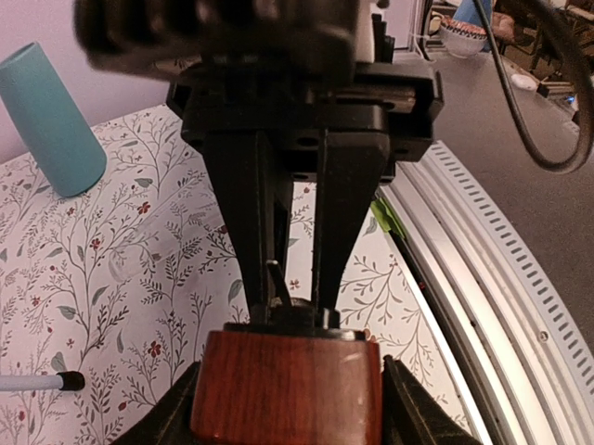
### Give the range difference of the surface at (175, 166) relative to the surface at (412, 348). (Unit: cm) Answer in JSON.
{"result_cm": 16.4}

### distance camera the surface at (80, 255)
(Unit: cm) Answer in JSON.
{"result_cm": 31.9}

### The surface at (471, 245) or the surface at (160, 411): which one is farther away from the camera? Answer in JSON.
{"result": "surface at (471, 245)"}

